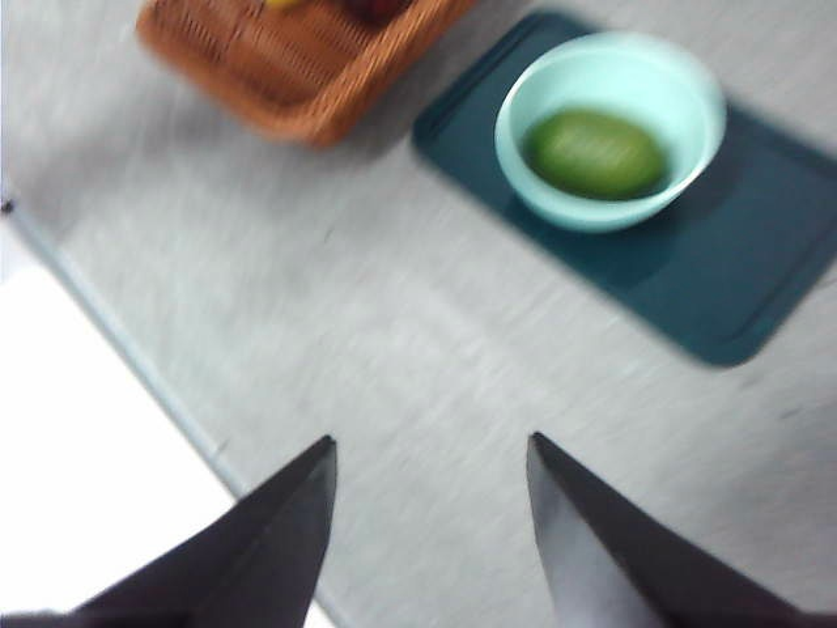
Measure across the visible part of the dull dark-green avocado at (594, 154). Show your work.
Actual size ~ 8.9 cm
Opposite edges: (524, 134), (666, 175)
Size in pixels = sqrt((666 - 524)**2 + (175 - 134)**2) = 148 px
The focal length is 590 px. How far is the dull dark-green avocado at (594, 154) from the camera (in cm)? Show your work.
Distance from the camera = focal length * actual size / size in pixels = 590 * 8.9 / 148 = 35.5 cm
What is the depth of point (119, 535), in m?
0.360
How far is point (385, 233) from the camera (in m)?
0.403
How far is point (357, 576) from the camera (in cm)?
33.0
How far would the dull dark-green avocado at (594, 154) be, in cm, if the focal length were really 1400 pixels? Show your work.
Distance from the camera = focal length * actual size / size in pixels = 1400 * 8.9 / 148 = 84.2 cm
